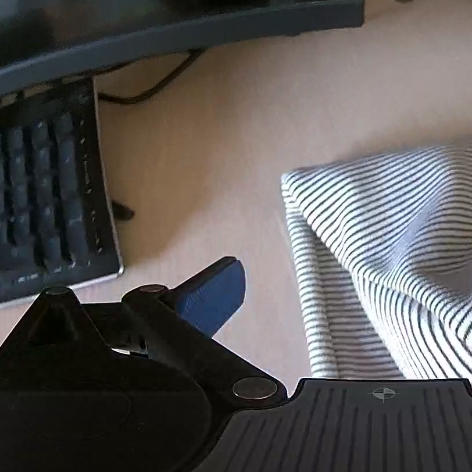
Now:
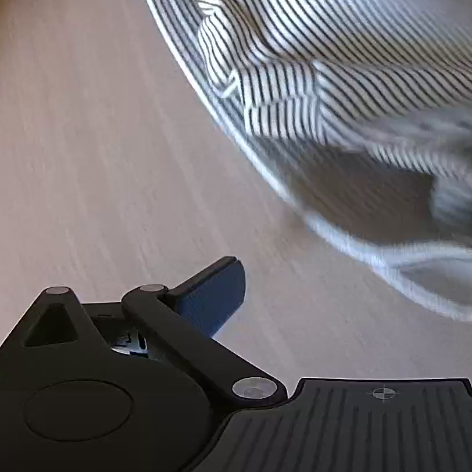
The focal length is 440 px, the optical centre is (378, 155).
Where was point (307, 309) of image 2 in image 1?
out of view
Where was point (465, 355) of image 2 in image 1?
out of view
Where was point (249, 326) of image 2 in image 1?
out of view
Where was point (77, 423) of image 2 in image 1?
on the gripper
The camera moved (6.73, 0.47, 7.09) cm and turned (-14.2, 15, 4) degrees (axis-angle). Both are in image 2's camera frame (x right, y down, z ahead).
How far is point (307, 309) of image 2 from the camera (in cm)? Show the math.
In image 1: out of view, so can't triangulate
Depth ~ 17.0 cm
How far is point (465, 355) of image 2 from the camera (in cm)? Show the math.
In image 1: out of view, so can't triangulate
Depth ~ 17.4 cm
